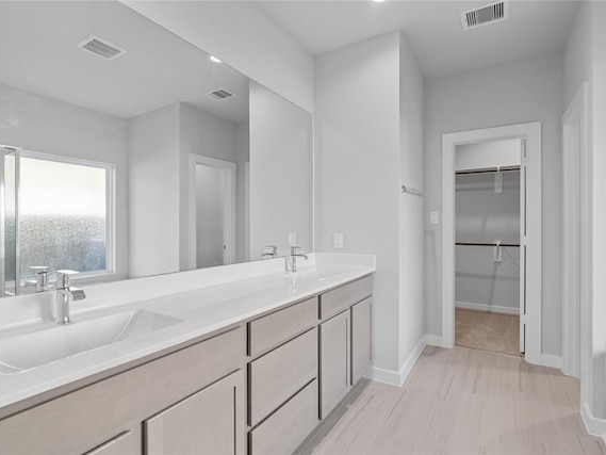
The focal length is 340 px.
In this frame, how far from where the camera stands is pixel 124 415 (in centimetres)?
93

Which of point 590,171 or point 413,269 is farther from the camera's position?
point 413,269

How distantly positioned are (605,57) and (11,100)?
113 inches

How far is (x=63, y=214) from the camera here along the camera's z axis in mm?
1304

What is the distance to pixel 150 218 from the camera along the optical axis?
1.62 metres

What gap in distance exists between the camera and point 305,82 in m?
2.81

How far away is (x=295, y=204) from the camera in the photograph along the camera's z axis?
2.67 metres

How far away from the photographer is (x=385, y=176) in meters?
2.61

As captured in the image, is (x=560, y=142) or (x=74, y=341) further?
(x=560, y=142)

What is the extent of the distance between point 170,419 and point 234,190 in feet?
4.48

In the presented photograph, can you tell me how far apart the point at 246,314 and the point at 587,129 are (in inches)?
88.8

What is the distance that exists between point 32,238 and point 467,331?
157 inches

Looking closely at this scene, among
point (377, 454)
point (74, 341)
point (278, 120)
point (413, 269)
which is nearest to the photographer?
point (74, 341)

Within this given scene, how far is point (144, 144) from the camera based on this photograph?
1590mm

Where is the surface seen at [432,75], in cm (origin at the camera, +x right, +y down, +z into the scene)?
(127, -149, 340)

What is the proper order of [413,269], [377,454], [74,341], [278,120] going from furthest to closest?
[413,269] > [278,120] > [377,454] > [74,341]

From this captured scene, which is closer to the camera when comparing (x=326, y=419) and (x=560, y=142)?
(x=326, y=419)

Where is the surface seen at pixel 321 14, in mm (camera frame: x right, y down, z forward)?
(124, -1476, 2388)

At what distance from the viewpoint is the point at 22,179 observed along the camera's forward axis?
118 centimetres

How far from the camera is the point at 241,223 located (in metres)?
2.19

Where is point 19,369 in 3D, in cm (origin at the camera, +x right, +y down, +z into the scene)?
(-82, 41, 98)

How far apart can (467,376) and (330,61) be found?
2.76 m

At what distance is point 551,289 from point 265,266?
245 cm
